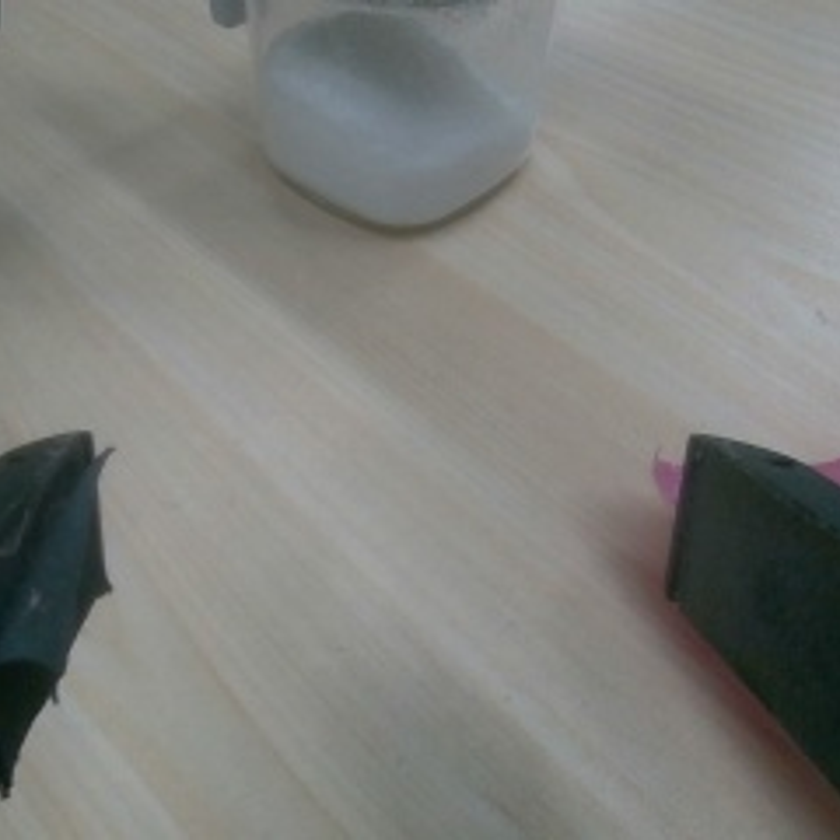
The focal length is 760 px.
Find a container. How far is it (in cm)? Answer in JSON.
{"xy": [400, 78], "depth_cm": 18.6}
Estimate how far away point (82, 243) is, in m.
0.22
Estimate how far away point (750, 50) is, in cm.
27.3
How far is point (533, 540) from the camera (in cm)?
16.1
